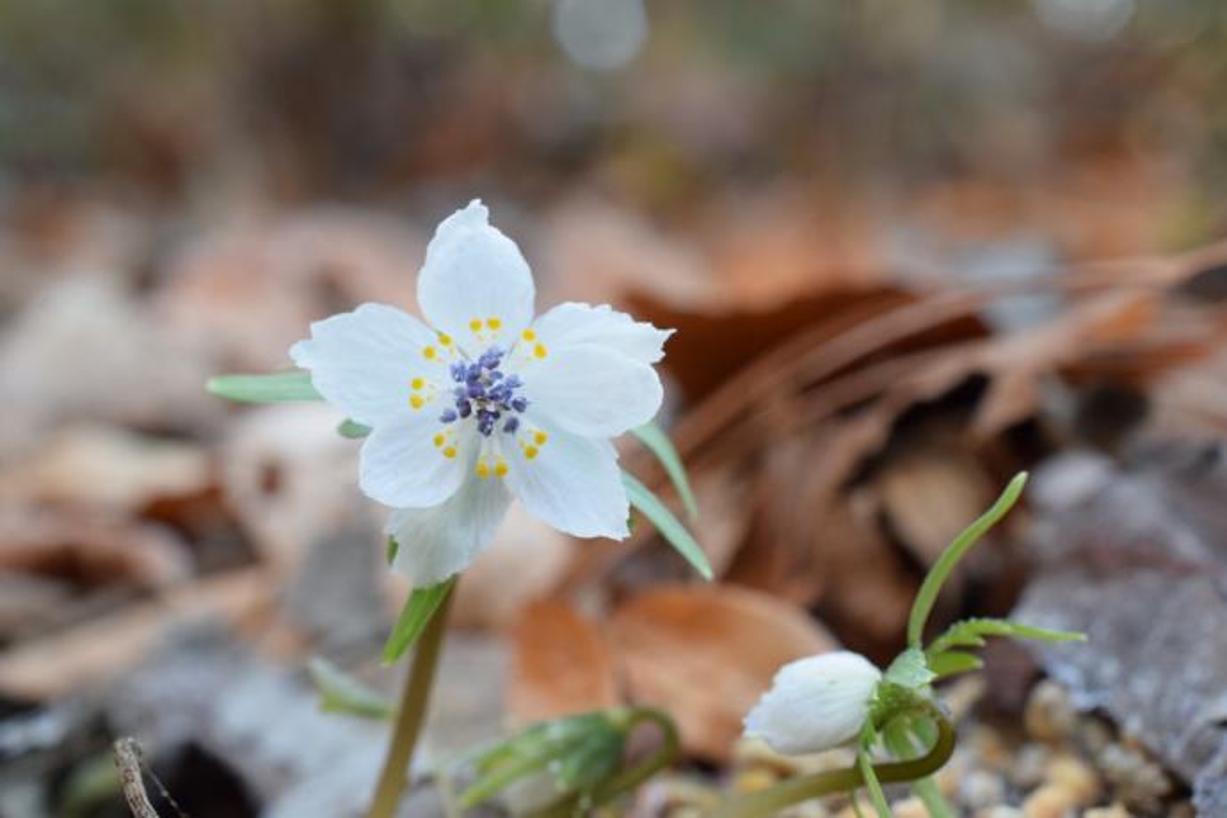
What's the depth to the white flower located at (486, 400)?
[a] 43 millimetres
[b] 109 millimetres
[c] 68 millimetres

[b]

For my lab report, what is the width of the white flower located at (486, 400) in mm?

18 millimetres.

Roughly how long would you say the green leaf located at (957, 555) is in mm?

11 millimetres.

